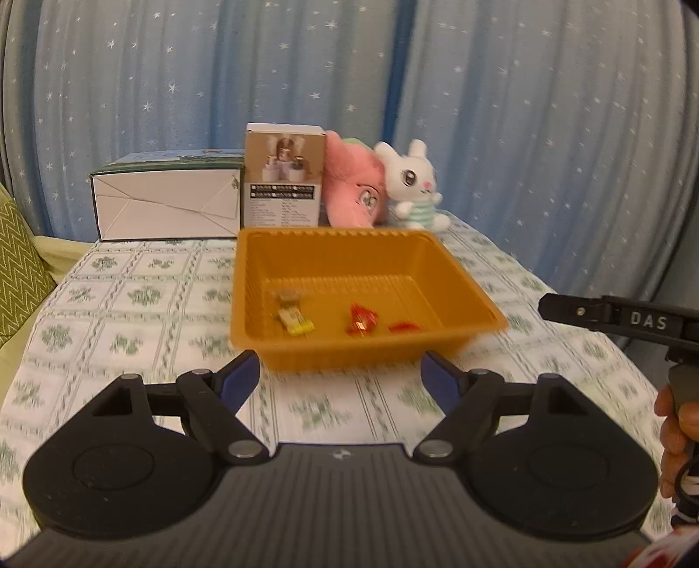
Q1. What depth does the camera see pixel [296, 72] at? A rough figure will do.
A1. Maybe 68 centimeters.

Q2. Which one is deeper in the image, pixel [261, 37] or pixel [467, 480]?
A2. Pixel [261, 37] sits farther back.

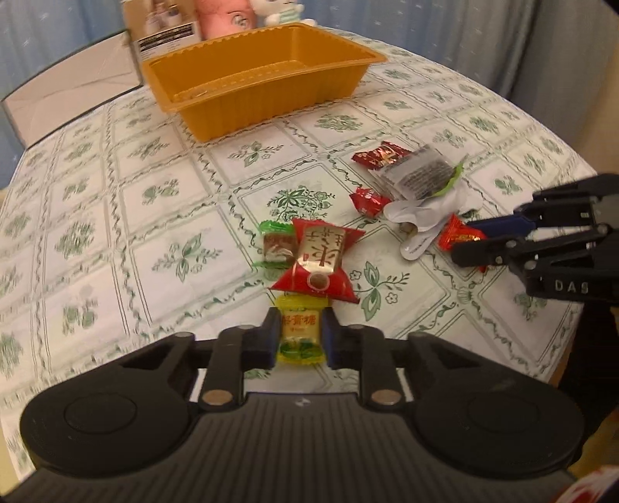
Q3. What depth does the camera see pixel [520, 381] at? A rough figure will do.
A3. Maybe 5 centimeters.

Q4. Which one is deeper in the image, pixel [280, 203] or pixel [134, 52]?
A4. Pixel [134, 52] sits farther back.

